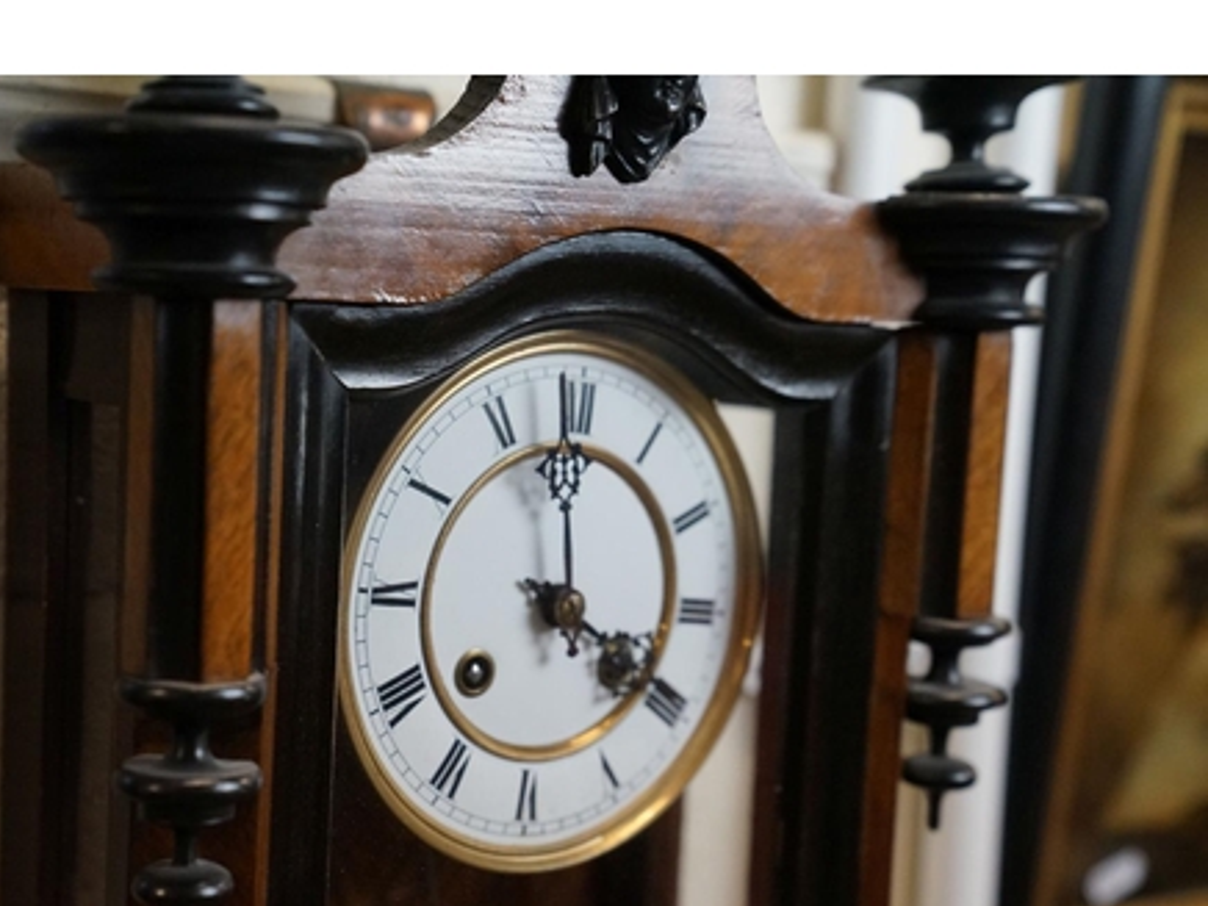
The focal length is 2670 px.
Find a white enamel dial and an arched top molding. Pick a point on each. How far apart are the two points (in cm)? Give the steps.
White enamel dial: at (547, 599), depth: about 86.2 cm
Arched top molding: at (525, 209), depth: about 81.3 cm
Offset across the image: about 12.0 cm
Depth offset = 86.2 - 81.3 = 4.9 cm
Total distance = sqrt(offset across the image^2 + depth offset^2) = sqrt(12.0^2 + 4.9^2) = 13.0 cm
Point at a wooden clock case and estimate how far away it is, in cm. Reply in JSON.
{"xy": [292, 428], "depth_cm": 79.0}
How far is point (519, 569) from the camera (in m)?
0.86
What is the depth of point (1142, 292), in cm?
117.8
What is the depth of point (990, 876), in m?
1.21
